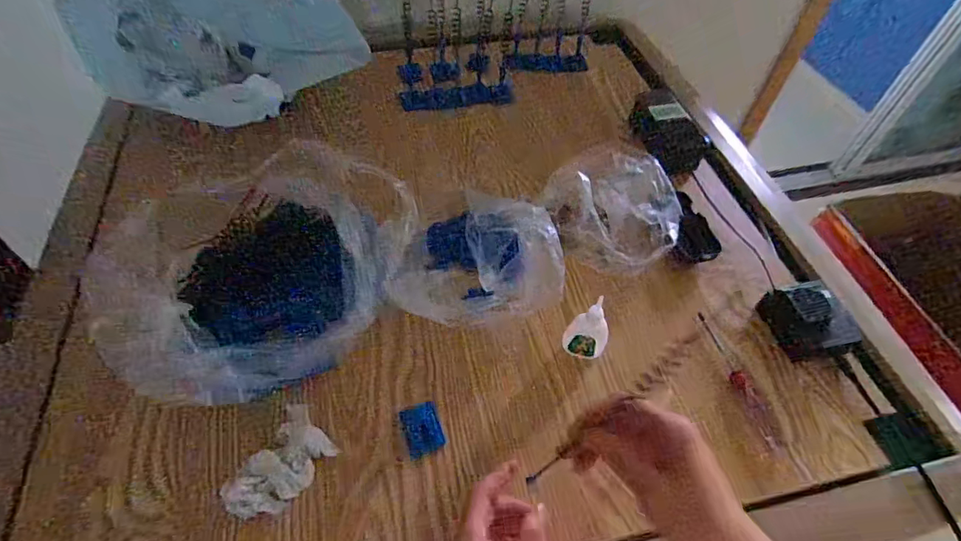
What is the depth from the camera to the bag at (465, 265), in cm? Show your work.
Edges: (385, 284), (563, 283)
Actual size across the view ≈ 19.5 cm
Apparent size = √((563 - 385)² + (284 - 283)²) = 178 px
Focal length ≈ 500 px
Depth = focal length · actual size / apparent size = 500 · 19.5 / 178 = 54.8 cm
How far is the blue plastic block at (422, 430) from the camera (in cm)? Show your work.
Edges: (414, 404), (429, 455)
Actual size across the view ≈ 4.9 cm
Apparent size = √((429 - 414)² + (455 - 404)²) = 53 px
Depth = focal length · actual size / apparent size = 500 · 4.9 / 53 = 46.2 cm
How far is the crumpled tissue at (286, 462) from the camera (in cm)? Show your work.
Edges: (309, 410), (224, 508)
Actual size across the view ≈ 11.2 cm
Apparent size = √((309 - 224)² + (508 - 410)²) = 130 px
Depth = focal length · actual size / apparent size = 500 · 11.2 / 130 = 43.1 cm
